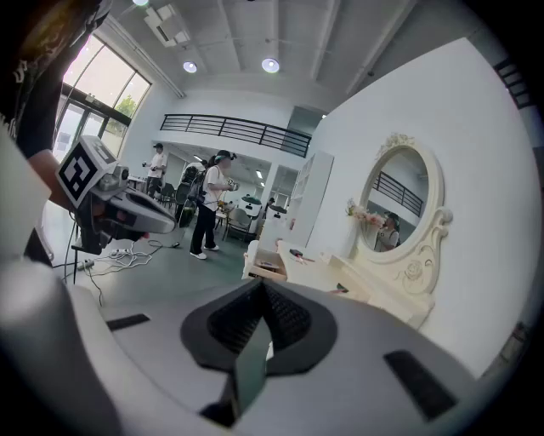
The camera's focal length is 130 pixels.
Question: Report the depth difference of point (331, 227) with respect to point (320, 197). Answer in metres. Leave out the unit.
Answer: -0.45

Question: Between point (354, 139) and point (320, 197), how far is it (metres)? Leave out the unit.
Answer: 0.79

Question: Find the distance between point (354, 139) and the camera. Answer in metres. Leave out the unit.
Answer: 1.01

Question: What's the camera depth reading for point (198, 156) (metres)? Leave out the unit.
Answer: 4.55

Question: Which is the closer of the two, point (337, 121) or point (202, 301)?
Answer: point (202, 301)

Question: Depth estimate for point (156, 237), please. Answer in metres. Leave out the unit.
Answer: 1.75

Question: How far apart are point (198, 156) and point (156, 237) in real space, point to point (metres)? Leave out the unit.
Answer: 4.05

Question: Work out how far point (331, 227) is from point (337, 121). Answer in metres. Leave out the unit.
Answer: 1.79

